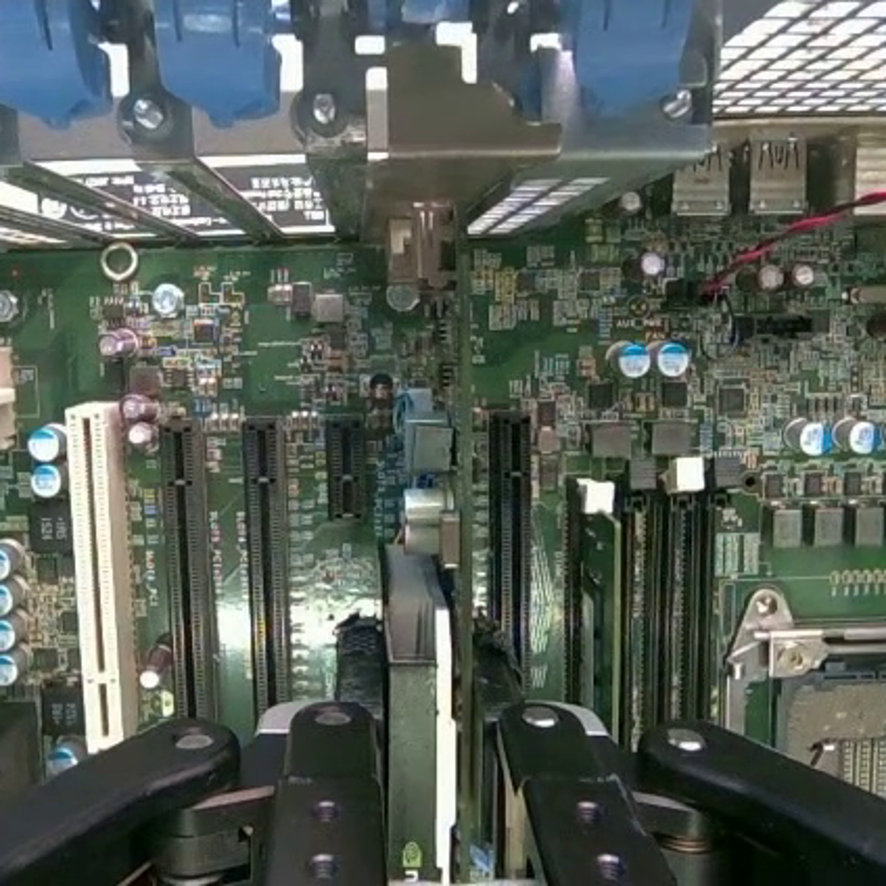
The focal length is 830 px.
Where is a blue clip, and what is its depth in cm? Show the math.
Position in the image: (210, 40)
Edge pixels: (158, 56), (275, 49)
Size in the image = √((275 - 158)² + (56 - 49)²) = 117 px
Physical size ≈ 1.2 cm
Distance = focal length · physical size / size in the image = 830 · 1.2 / 117 = 8.5 cm
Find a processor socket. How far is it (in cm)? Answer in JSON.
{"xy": [870, 698], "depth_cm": 21.4}
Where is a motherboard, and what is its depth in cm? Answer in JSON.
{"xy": [228, 322], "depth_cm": 20.5}
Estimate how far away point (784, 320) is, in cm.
20.1
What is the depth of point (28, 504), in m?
0.21
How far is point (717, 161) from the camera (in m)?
0.19
